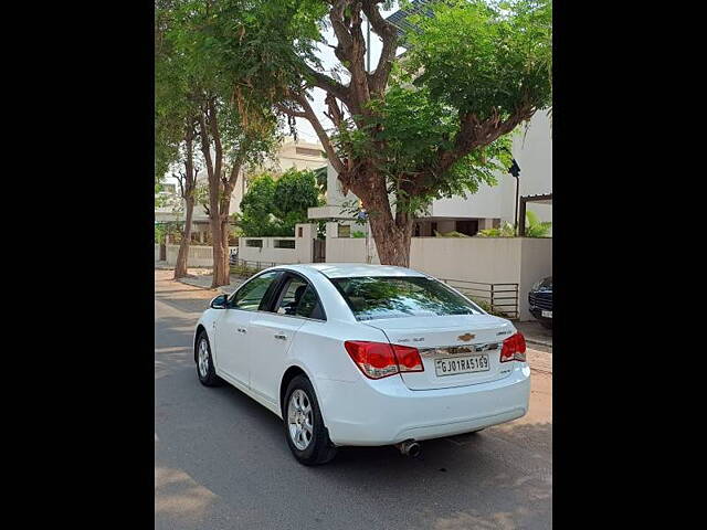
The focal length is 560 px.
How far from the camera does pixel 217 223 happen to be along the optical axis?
734 inches

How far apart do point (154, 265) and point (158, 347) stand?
787 centimetres

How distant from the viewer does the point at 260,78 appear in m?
8.26

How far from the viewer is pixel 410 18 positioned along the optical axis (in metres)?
8.93

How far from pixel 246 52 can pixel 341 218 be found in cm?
1317

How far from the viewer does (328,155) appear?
9688mm

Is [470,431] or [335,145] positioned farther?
[335,145]

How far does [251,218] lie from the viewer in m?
27.7

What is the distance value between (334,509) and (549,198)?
1011 centimetres

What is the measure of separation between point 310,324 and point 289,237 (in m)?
21.2

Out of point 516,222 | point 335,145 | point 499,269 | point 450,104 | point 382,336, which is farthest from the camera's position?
point 516,222

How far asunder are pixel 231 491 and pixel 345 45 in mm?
7752

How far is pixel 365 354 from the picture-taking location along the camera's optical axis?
142 inches

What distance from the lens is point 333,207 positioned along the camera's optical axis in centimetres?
2147

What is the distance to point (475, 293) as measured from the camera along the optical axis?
12805mm

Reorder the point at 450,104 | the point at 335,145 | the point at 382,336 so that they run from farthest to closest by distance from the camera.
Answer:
the point at 335,145 → the point at 450,104 → the point at 382,336

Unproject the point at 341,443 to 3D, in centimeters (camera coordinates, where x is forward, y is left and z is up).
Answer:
(371, 8, -118)

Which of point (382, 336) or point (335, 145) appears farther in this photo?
point (335, 145)

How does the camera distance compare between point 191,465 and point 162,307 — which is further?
point 162,307

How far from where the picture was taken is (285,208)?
2742cm

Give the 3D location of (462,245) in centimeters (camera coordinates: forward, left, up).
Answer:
(1331, -259, 46)

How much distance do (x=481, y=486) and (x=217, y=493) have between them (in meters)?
1.73

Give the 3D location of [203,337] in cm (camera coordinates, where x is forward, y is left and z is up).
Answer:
(630, 168, -81)
